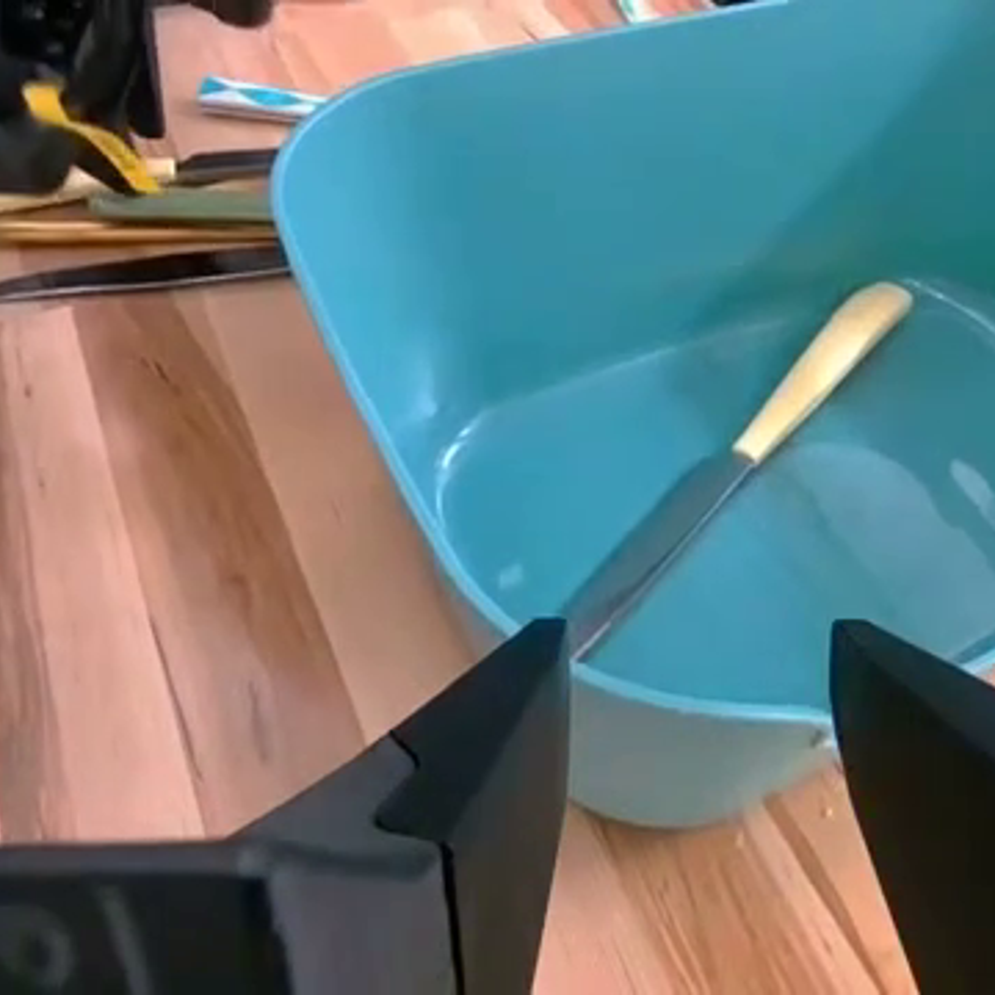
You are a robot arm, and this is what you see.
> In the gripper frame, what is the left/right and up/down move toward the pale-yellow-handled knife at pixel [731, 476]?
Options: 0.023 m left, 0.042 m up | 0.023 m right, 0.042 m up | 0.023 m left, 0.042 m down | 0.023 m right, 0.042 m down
0.023 m right, 0.042 m down
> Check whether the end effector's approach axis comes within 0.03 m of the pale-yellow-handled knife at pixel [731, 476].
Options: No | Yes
No
